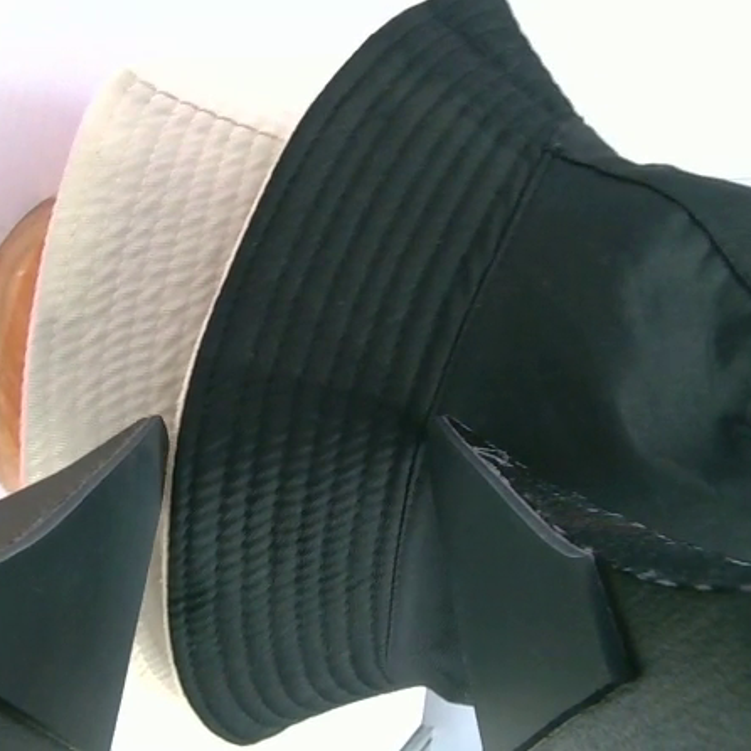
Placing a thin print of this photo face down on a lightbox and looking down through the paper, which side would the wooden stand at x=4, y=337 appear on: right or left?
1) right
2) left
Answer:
1)
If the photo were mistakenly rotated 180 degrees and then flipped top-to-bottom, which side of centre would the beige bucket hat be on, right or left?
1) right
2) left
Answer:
1)
